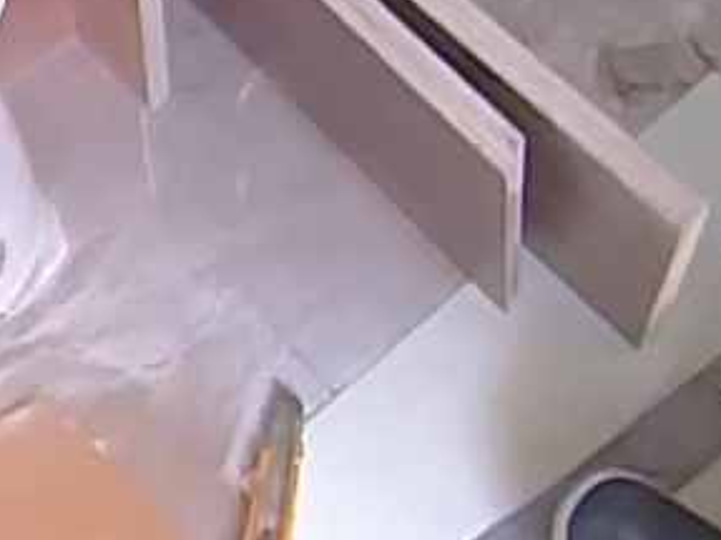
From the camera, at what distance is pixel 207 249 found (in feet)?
2.992

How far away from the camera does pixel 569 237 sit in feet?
2.888

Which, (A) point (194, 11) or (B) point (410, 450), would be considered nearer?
(B) point (410, 450)

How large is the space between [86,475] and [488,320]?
0.260 m

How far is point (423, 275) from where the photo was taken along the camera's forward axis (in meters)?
0.913

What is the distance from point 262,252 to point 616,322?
0.220m

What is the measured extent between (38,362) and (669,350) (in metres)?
0.379

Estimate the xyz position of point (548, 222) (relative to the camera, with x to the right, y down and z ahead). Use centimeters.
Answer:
(11.2, -2.9, 87.9)

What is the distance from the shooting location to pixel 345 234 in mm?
920

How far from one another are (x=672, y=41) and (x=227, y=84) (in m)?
0.298

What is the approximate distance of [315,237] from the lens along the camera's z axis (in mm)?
919

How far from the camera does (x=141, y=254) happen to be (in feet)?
2.981

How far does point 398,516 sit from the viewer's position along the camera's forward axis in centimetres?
84.6

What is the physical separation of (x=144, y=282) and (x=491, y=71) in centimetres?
31.1

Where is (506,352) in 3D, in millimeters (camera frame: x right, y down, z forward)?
(87, 49, 894)

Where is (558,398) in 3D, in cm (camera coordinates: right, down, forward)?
(11.6, 7.5, 88.0)

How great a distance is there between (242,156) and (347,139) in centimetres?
7.0

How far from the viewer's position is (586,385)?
2.893 ft

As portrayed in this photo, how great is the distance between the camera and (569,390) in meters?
0.881
